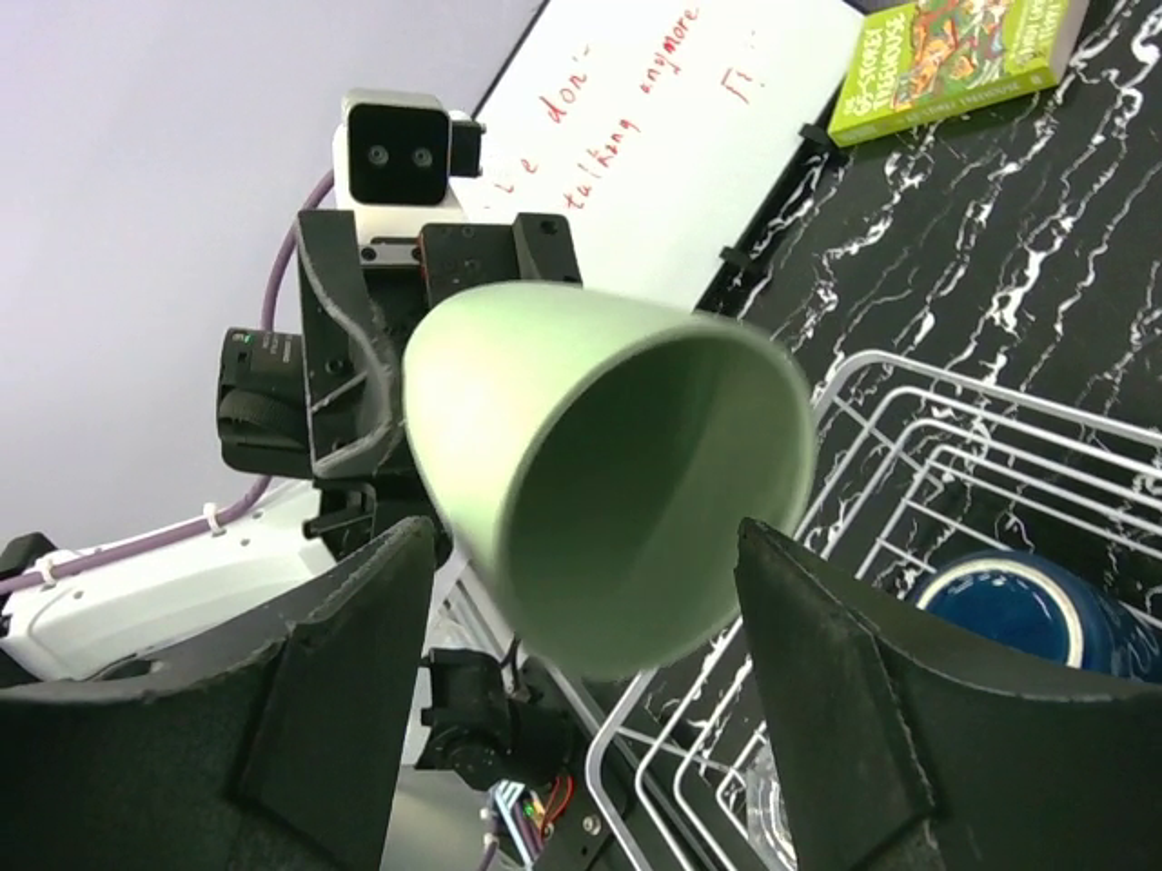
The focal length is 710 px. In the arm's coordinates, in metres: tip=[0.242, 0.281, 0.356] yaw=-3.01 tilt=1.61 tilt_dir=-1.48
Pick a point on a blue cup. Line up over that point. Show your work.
Blue cup: at (1019, 599)
Spot straight below the gripper: (579, 535)
Gap right in the picture ≈ 0.026 m
Gap up in the picture ≈ 0.065 m, ignoring height (the point only appears below the landing spot because of the viewpoint)
Picture right, in the arm's axes = (cos(yaw), sin(yaw)) = (cos(-3.01), sin(-3.01)) = (-0.991, -0.131)
Picture up, in the arm's axes = (-sin(yaw), cos(yaw)) = (0.131, -0.991)
Move = gap right × picture right + gap up × picture up = 0.026 × (-0.991, -0.131) + 0.065 × (0.131, -0.991) = (-0.017, -0.068) m
Goal = tip + move = (0.242, 0.281) + (-0.017, -0.068) = (0.225, 0.213) m
Length of the move = √((-0.017)² + (-0.068)²) = 0.070 m
Lined up already (within 0.02 m)? 0.070 ≥ 0.02, so no
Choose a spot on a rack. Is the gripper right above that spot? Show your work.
Rack: at (946, 467)
Spot straight below the gripper: (579, 535)
Gap right in the picture ≈ -0.001 m
Gap up in the picture ≈ 0.217 m
Picture right, in the arm's axes = (cos(yaw), sin(yaw)) = (cos(-3.01), sin(-3.01)) = (-0.991, -0.131)
Picture up, in the arm's axes = (-sin(yaw), cos(yaw)) = (0.131, -0.991)
Move = gap right × picture right + gap up × picture up = -0.001 × (-0.991, -0.131) + 0.217 × (0.131, -0.991) = (0.029, -0.215) m
Goal = tip + move = (0.242, 0.281) + (0.029, -0.215) = (0.271, 0.066) m
Length of the move = √(0.029² + (-0.215)²) = 0.217 m
Lined up (within 0.02 m)? 0.217 ≥ 0.02, so no
